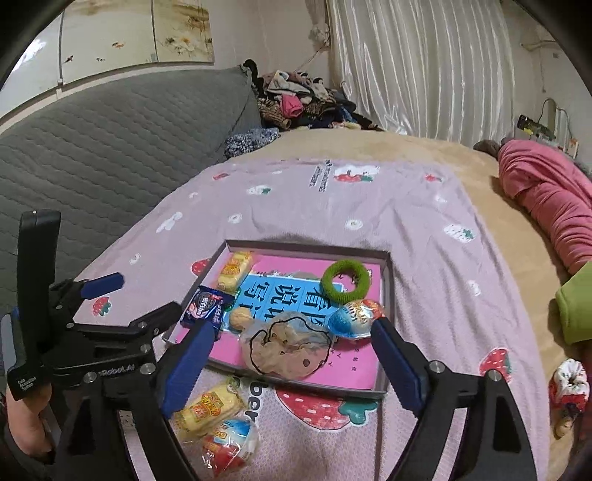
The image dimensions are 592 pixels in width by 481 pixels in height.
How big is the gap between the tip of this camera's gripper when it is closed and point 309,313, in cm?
19.2

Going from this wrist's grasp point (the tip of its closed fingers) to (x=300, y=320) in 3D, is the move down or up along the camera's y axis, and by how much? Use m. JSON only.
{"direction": "down", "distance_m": 0.038}

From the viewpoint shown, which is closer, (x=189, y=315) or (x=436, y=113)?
(x=189, y=315)

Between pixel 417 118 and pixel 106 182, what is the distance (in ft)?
8.278

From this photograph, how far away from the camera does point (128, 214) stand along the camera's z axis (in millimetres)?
636

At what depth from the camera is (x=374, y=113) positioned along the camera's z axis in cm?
180.1

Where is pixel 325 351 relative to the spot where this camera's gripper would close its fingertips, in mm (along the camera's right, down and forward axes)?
(36, 73, 124)

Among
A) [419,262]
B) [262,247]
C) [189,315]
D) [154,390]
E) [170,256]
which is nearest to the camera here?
[154,390]

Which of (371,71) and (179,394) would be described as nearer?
(179,394)

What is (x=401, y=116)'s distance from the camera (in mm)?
1757

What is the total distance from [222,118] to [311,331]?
4.131ft

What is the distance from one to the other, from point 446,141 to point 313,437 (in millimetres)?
1584

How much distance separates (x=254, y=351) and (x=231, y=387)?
2.42 inches

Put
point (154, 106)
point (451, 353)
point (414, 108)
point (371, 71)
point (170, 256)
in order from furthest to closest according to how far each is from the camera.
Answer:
point (414, 108) → point (371, 71) → point (154, 106) → point (170, 256) → point (451, 353)

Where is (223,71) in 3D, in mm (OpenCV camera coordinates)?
(-479, -1271, 1095)

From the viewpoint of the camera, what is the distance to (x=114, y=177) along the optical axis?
563mm

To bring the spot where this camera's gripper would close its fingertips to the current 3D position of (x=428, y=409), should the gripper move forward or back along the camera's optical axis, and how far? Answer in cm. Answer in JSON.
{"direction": "back", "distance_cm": 7.8}

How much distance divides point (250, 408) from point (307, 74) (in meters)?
2.687

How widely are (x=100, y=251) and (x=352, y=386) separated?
771 mm

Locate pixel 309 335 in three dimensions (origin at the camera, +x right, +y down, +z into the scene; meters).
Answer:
(0.018, 0.090, 0.258)

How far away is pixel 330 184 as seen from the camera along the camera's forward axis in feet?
1.995

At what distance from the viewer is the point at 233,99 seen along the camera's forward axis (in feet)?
3.713

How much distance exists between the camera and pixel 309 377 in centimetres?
24.4

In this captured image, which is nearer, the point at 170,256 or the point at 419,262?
the point at 419,262

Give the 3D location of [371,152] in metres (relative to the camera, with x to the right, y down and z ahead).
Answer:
(0.333, -0.455, 0.858)

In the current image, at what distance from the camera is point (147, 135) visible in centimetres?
66.0

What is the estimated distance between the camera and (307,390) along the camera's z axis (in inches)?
9.09
